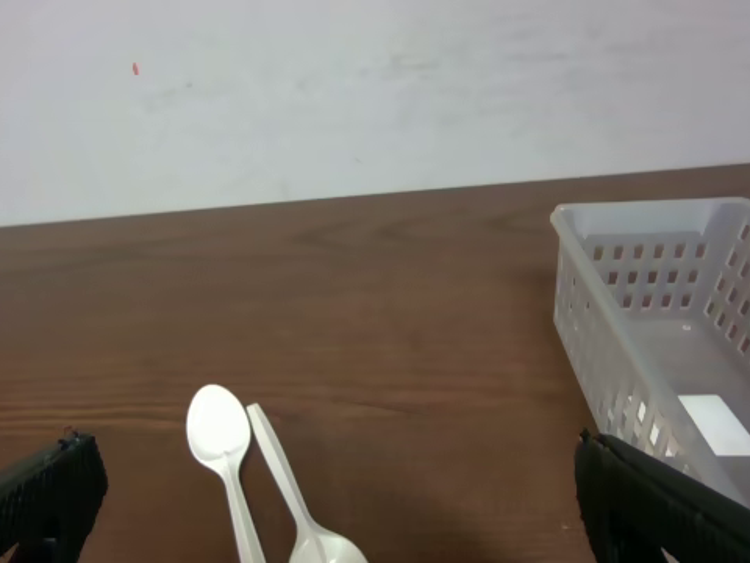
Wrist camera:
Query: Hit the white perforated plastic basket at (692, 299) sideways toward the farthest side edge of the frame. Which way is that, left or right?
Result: left
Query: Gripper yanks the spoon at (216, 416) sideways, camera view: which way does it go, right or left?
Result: right
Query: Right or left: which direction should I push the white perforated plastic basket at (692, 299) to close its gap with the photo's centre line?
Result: left
